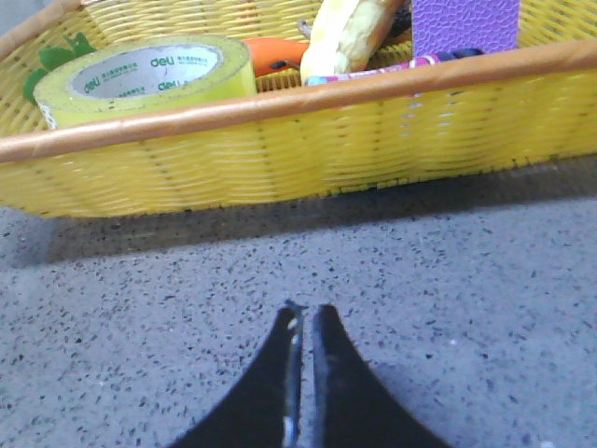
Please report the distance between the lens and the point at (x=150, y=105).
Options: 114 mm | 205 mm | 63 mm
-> 205 mm
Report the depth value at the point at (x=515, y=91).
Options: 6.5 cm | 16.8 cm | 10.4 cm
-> 16.8 cm
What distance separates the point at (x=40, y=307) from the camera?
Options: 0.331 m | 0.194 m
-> 0.194 m
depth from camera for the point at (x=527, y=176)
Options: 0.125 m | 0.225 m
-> 0.225 m
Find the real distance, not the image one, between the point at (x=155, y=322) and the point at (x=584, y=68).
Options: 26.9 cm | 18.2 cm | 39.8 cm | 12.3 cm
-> 18.2 cm
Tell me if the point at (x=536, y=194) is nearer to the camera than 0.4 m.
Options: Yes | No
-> Yes
